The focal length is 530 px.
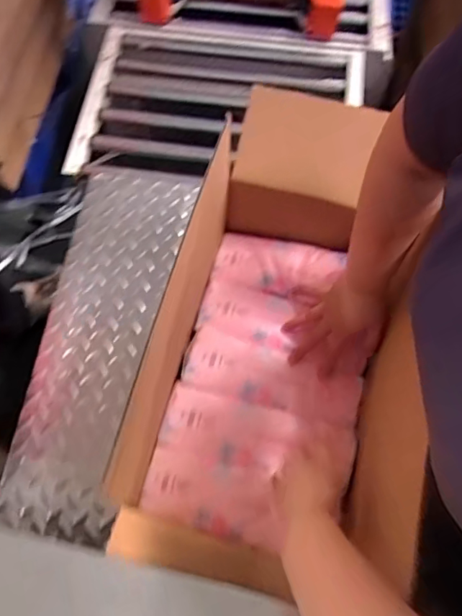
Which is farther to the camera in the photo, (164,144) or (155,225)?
(164,144)

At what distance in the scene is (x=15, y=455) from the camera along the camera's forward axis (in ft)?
2.831

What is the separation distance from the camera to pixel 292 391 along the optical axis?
76.1cm

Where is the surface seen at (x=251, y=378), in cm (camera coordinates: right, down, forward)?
(2.9, 9.9, 76.0)

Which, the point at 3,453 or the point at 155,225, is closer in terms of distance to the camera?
the point at 155,225

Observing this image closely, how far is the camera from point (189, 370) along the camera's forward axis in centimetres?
75.4

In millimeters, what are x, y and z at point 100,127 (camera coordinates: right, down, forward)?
(-307, -424, 1215)

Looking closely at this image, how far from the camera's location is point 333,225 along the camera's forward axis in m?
0.813

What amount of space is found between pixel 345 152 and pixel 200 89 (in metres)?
0.730

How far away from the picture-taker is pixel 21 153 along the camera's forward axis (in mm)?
1527

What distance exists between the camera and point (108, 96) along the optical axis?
4.001 ft

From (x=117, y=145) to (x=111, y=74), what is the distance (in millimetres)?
224

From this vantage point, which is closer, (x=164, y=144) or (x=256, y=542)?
(x=256, y=542)

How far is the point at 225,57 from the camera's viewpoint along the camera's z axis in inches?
52.50

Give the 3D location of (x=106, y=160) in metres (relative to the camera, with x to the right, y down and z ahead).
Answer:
(-0.270, -0.319, 1.123)

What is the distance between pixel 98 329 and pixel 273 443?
0.396 meters

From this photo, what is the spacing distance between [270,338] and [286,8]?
1.042 meters

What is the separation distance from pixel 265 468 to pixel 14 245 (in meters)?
1.244

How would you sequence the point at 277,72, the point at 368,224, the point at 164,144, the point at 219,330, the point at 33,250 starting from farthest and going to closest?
the point at 33,250, the point at 277,72, the point at 164,144, the point at 219,330, the point at 368,224

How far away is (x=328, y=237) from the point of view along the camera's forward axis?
32.58 inches

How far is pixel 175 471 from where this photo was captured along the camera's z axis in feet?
2.338

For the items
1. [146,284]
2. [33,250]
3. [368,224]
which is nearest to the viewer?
[368,224]

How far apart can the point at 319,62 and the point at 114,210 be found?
0.653 metres
